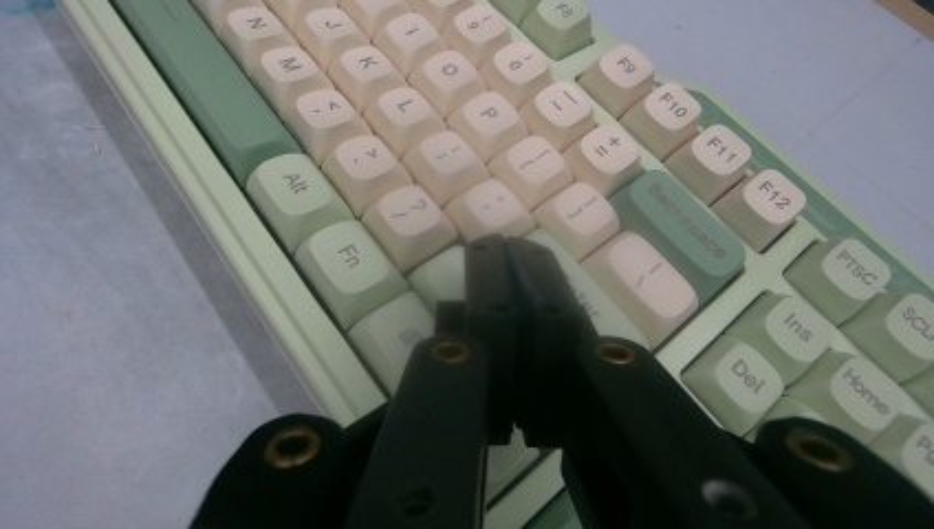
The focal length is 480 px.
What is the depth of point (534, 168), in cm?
12.7
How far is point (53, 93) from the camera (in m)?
0.146
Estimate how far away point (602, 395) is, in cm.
6.2
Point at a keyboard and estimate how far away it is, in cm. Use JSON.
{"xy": [463, 142], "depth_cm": 12.8}
